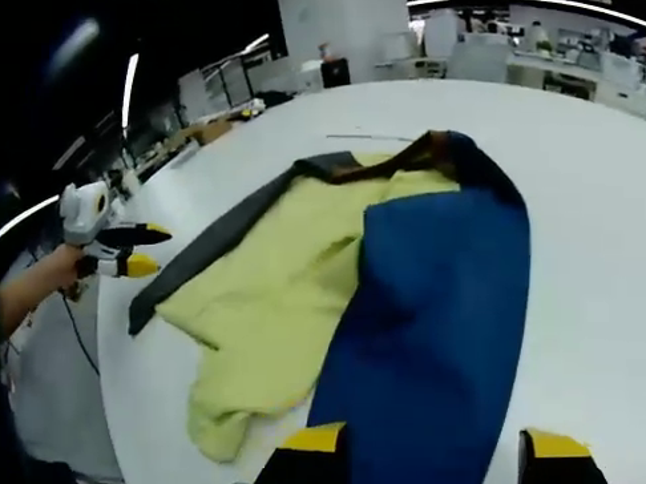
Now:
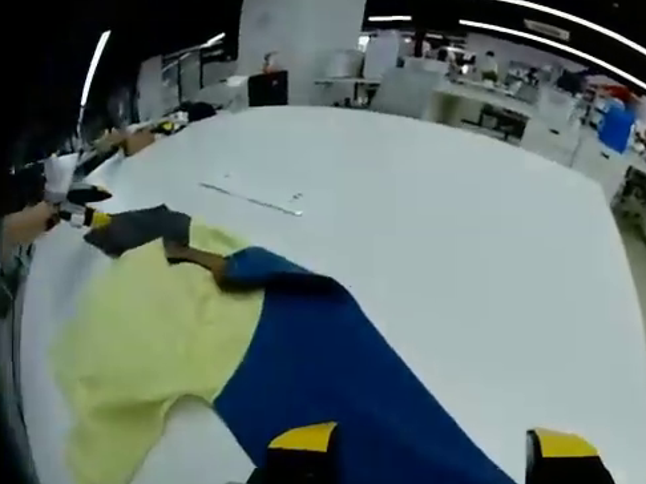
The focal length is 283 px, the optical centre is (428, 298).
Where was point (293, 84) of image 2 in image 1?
[353, 70]
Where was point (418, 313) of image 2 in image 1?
[602, 211]
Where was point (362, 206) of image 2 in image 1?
[514, 142]
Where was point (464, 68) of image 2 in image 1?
[516, 40]
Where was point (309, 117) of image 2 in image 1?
[403, 87]
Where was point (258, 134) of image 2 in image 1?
[361, 101]
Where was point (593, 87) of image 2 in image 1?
[645, 49]
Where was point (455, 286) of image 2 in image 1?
[618, 197]
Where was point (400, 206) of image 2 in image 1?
[546, 143]
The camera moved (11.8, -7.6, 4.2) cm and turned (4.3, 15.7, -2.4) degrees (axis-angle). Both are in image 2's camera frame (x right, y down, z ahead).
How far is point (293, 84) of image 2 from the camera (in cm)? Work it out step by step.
Match in image 1: (353, 70)
Lens distortion: too large to triangulate
Depth ≈ 186.0 cm
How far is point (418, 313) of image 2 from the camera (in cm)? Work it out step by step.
Match in image 1: (602, 211)
Lens distortion: too large to triangulate
Depth ≈ 24.2 cm
